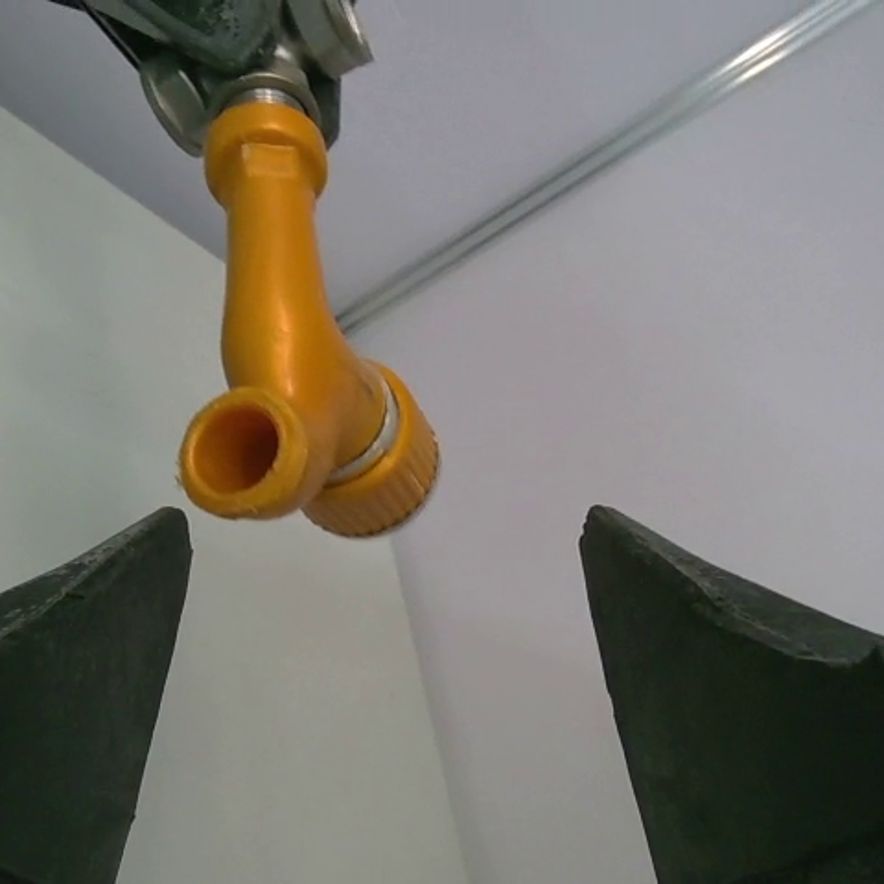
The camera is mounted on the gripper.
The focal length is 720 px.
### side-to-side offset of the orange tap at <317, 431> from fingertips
Left: 1.1 cm

